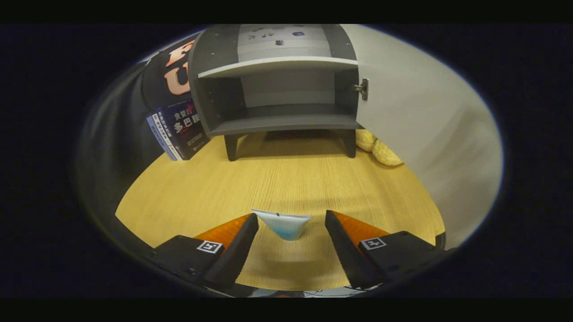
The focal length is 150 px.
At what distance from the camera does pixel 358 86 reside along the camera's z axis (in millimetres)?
241

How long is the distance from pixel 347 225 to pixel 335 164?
252 mm

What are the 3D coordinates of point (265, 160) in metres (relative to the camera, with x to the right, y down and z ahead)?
(-0.063, -0.018, 0.378)

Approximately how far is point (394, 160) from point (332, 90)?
1.276 feet

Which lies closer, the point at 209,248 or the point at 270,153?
the point at 209,248

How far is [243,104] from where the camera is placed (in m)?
0.515

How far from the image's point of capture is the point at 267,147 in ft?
1.414

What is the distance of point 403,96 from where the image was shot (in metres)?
0.132

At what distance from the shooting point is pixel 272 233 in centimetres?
21.0

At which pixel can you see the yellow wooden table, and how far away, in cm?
(286, 188), 29.5 cm

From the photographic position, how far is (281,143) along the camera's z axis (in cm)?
44.7

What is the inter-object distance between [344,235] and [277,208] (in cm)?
17.4

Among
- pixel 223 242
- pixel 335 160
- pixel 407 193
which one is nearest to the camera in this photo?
pixel 223 242

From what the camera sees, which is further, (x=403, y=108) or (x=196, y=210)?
(x=196, y=210)

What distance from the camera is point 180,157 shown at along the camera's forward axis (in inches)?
16.31

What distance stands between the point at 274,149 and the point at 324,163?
6.06 inches

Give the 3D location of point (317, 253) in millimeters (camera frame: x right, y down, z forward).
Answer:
(41, 148, 178)

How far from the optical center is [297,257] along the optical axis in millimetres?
175

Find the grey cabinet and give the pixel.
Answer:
(277, 99)
